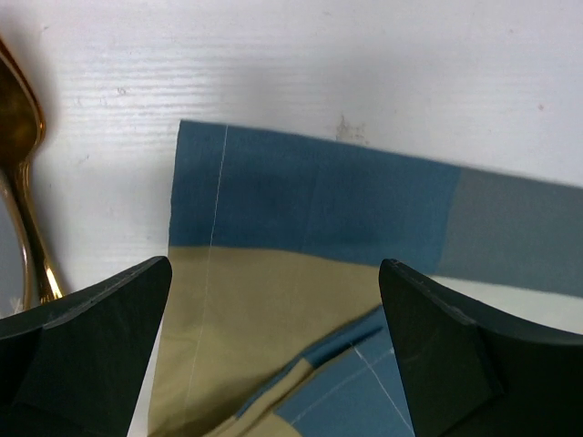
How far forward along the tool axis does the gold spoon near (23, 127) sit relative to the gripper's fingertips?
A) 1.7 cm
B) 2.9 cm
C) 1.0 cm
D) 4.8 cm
D

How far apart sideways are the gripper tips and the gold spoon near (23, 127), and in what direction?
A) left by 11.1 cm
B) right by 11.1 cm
A

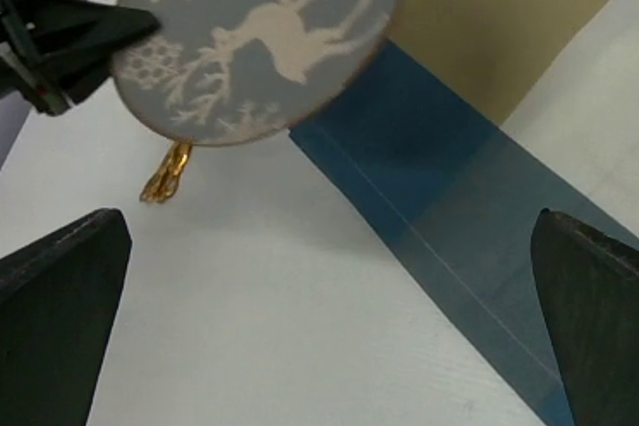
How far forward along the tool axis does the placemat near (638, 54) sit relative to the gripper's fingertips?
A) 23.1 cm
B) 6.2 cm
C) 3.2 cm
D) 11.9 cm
A

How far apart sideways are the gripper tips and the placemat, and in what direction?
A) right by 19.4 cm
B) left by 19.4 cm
A

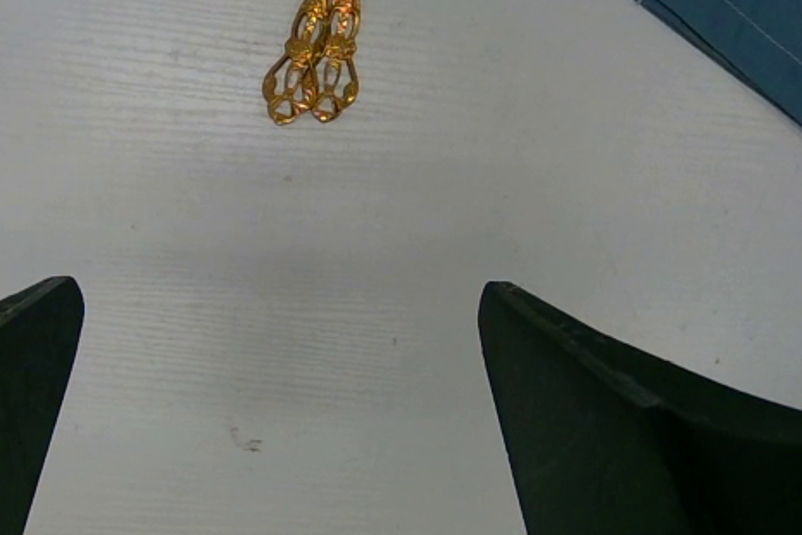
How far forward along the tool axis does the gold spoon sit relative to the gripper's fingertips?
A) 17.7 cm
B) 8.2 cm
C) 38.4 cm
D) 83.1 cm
A

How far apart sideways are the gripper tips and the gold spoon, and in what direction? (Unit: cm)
right by 1.4 cm

